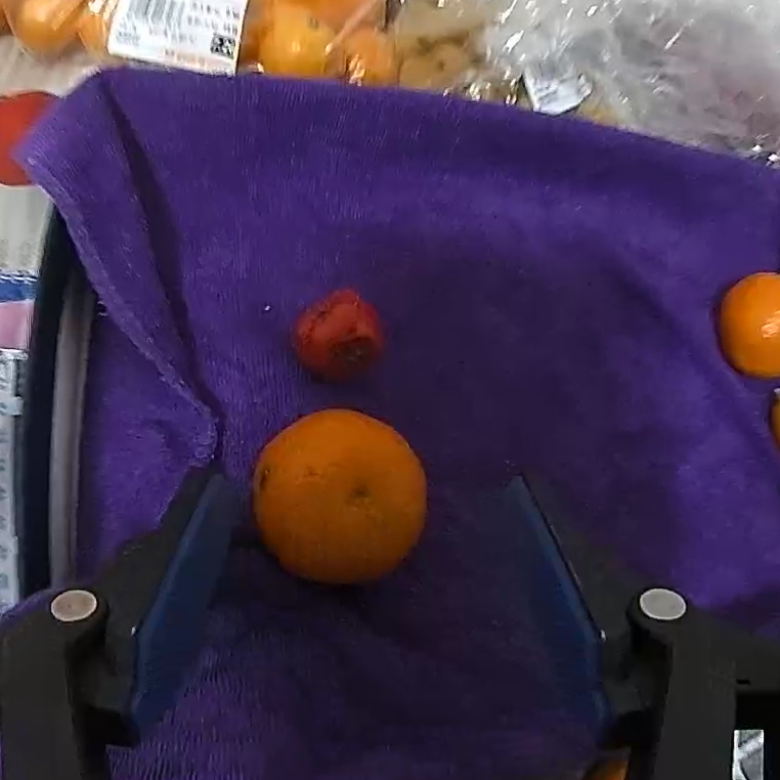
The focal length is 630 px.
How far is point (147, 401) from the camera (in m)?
0.157
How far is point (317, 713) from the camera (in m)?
0.125
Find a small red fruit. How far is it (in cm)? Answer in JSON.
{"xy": [335, 335], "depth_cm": 16.7}
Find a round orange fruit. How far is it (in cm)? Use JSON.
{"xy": [340, 487], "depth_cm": 13.4}
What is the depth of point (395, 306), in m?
0.199
